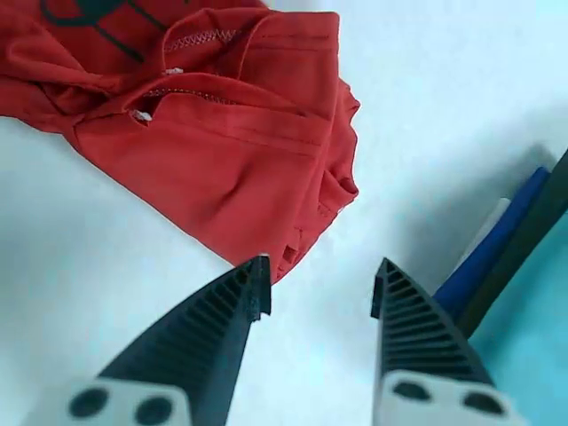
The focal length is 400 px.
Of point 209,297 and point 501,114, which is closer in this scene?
point 209,297

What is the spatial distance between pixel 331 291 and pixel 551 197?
0.130 m

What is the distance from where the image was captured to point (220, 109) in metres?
0.193

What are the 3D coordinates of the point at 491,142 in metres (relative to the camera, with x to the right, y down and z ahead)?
(0.115, -0.041, 0.235)

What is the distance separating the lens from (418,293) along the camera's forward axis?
11.0 cm

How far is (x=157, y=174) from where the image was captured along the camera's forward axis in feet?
0.656

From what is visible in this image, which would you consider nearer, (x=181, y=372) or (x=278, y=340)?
(x=181, y=372)

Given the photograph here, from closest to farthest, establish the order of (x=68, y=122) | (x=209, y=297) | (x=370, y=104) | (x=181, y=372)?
1. (x=181, y=372)
2. (x=209, y=297)
3. (x=68, y=122)
4. (x=370, y=104)

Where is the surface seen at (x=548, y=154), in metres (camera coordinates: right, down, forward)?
(0.152, -0.035, 0.239)

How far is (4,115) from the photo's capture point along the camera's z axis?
194 millimetres

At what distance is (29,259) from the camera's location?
0.222 meters

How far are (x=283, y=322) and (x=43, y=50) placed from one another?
18.8 centimetres

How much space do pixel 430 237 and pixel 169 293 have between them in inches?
6.22

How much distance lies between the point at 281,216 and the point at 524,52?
0.551 feet

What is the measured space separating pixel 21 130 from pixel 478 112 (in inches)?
9.83

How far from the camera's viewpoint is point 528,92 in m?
0.232

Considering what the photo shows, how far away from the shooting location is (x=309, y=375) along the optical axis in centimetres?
25.1

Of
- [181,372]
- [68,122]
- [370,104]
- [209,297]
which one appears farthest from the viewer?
[370,104]

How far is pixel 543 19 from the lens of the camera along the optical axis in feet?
0.738

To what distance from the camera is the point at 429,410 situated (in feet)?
0.232

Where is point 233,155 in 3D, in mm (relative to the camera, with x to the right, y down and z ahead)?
(-30, -29, 199)

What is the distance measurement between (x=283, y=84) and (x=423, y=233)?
0.398ft
